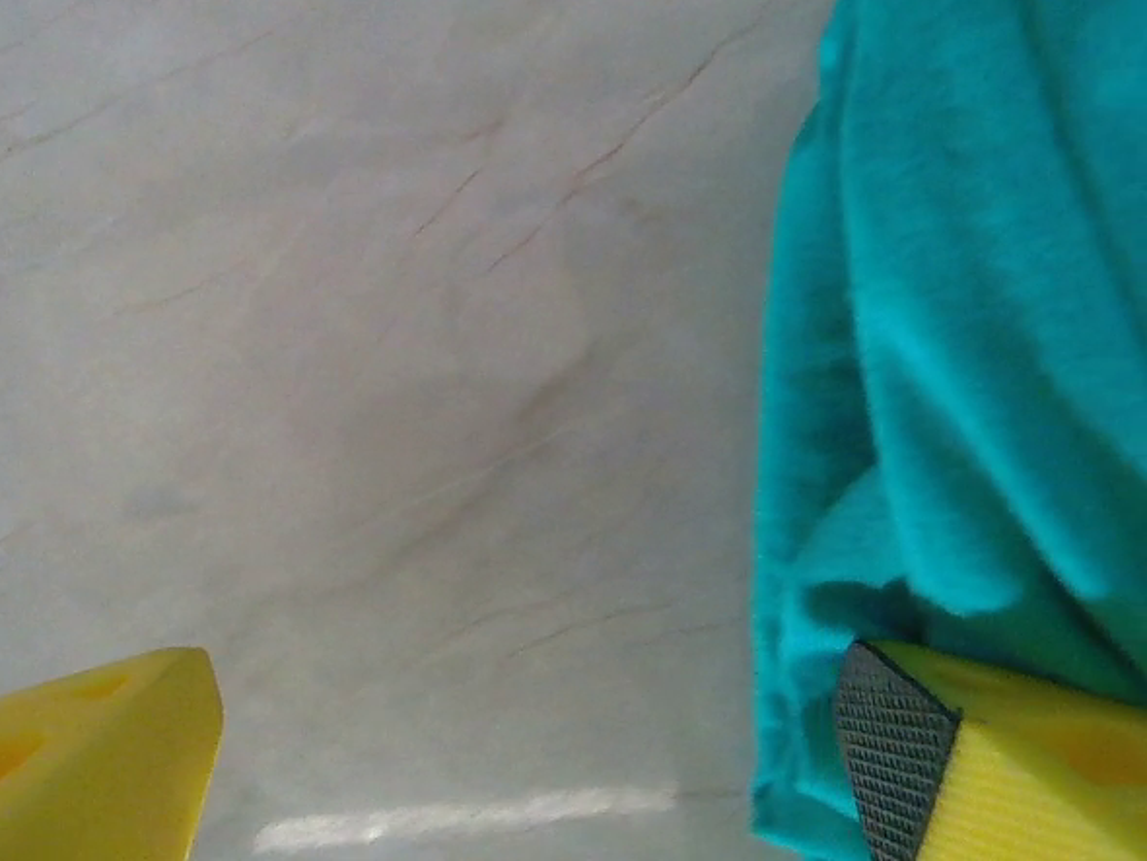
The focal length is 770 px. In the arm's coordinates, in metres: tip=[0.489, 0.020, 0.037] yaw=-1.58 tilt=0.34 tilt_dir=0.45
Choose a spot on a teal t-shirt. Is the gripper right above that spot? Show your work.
Teal t-shirt: at (953, 317)
Spot straight below the gripper: (549, 608)
Error right in the image ≈ 0.046 m
Error up in the image ≈ 0.044 m
Image right, in the arm's axes = (cos(yaw), sin(yaw)) = (cos(-1.58), sin(-1.58)) = (-0.009, -1.000)
Image up, in the arm's axes = (-sin(yaw), cos(yaw)) = (1.000, -0.009)
Move = error right * image right + error up * image up = 0.046 * (-0.009, -1.000) + 0.044 * (1.000, -0.009) = (0.044, -0.046) m
New position = tip + move = (0.489, 0.020) + (0.044, -0.046) = (0.533, -0.026) m
Distance to move = sqrt(0.044^2 + (-0.046)^2) = 0.064 m
Lined up (within 0.02 m)? 0.064 >= 0.02, so no
